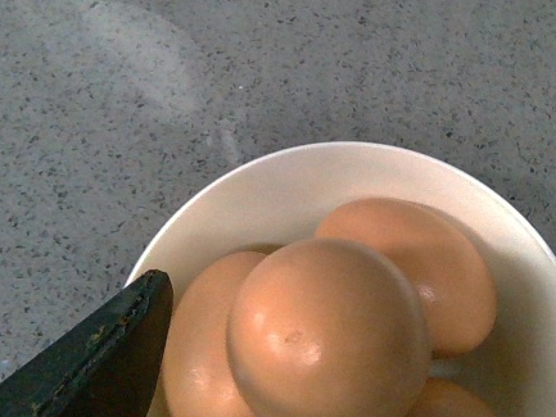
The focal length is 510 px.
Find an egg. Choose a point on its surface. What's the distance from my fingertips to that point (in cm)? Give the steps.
Where the fingertips would meet: at (366, 285), depth ≈ 10.0 cm
Egg: at (329, 343), depth ≈ 8.7 cm
Forward = object depth − fingertip depth = 8.7 − 10.0 = -1.3 cm
Right of the fingertips ≈ -0.7 cm
Down from the fingertips ≈ 0.7 cm
Straight-line distance = √(forward² + right² + down²) = √((-1.3)² + (-0.7)² + 0.7²) = 1.6 cm
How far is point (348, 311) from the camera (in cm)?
8.9
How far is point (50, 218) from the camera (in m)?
0.201
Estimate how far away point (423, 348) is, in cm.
10.0
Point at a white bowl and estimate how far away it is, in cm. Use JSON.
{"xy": [266, 199], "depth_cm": 15.4}
